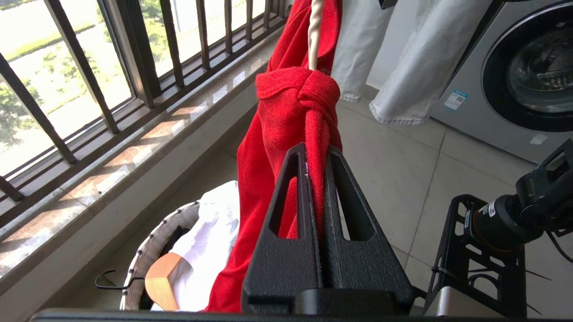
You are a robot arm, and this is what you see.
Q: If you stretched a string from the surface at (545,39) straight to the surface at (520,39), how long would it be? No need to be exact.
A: 0.15 meters
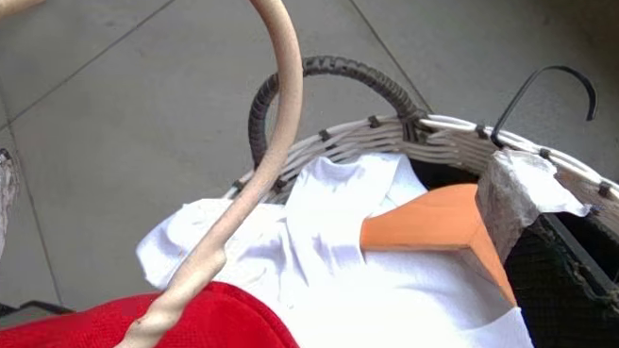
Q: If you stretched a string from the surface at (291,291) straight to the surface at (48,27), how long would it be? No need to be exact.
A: 0.91 meters
